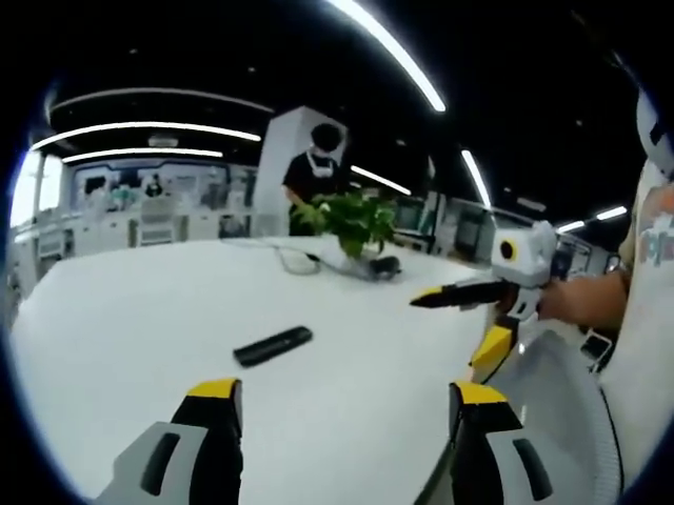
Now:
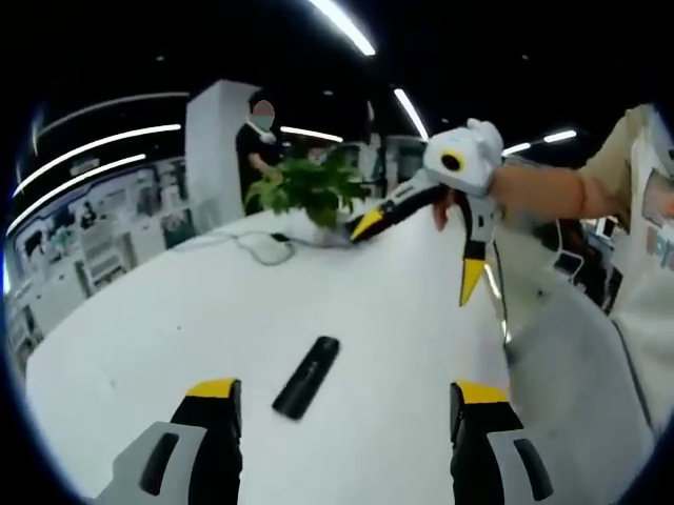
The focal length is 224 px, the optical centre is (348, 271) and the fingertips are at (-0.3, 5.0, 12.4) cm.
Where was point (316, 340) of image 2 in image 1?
[295, 327]
